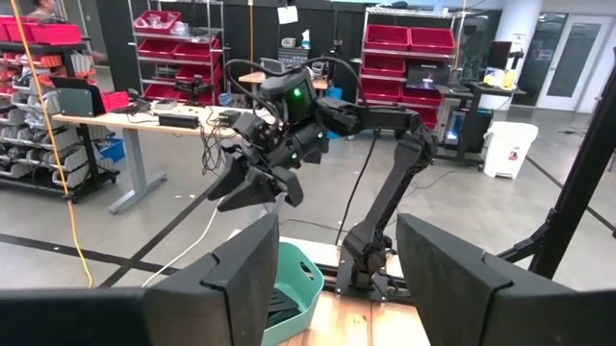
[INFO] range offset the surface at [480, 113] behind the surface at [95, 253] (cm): 166
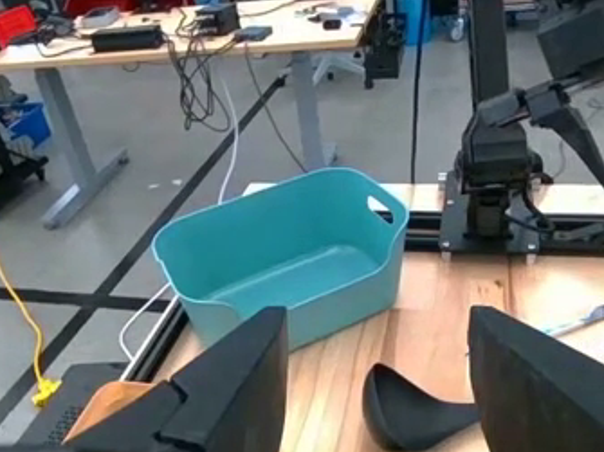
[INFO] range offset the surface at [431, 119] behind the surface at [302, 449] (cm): 273
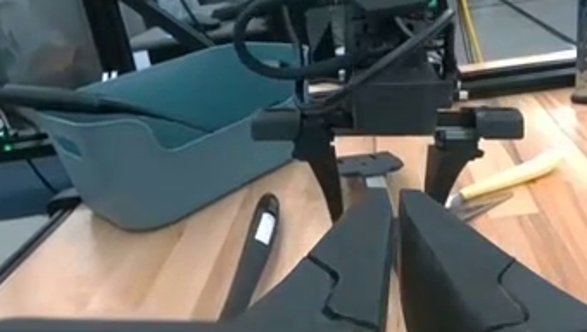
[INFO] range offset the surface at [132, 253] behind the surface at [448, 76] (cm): 21
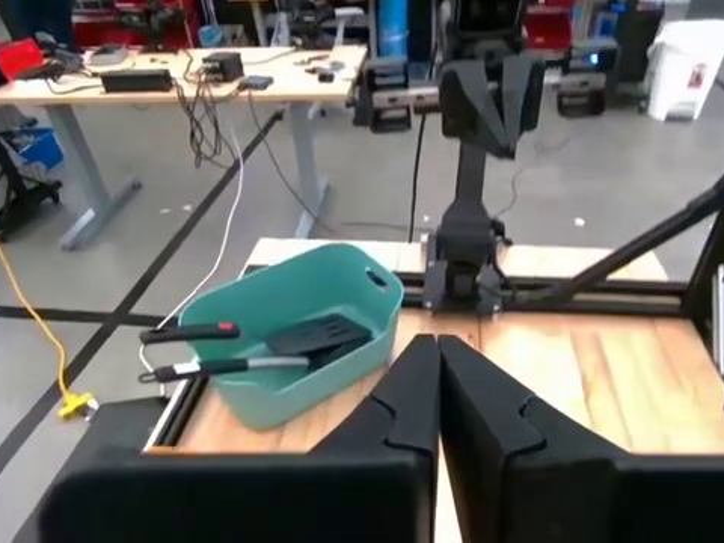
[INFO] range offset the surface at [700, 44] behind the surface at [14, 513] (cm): 171
